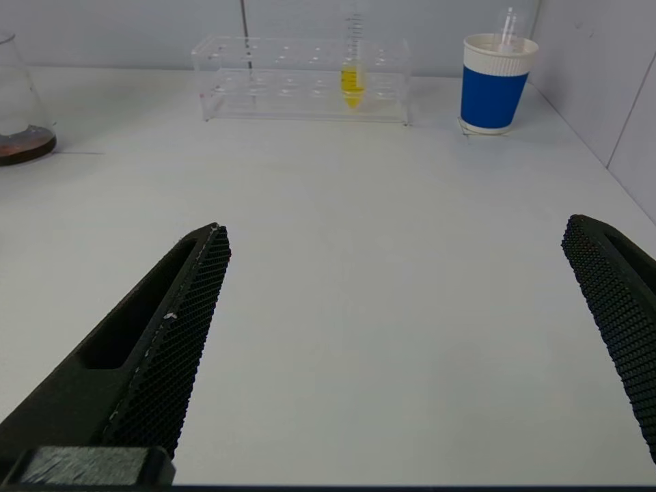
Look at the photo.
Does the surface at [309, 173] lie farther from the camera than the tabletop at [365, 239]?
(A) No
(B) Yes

(B) Yes

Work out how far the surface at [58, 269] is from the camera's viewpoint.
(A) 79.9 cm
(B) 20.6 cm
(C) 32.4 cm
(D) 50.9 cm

(C) 32.4 cm

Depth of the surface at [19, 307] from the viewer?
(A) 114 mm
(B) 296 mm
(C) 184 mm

(B) 296 mm

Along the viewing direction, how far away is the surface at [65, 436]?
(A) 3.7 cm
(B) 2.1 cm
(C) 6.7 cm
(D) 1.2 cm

(C) 6.7 cm

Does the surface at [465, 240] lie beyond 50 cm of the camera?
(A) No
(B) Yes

(A) No

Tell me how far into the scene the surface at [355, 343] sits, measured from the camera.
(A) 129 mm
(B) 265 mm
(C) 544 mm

(B) 265 mm

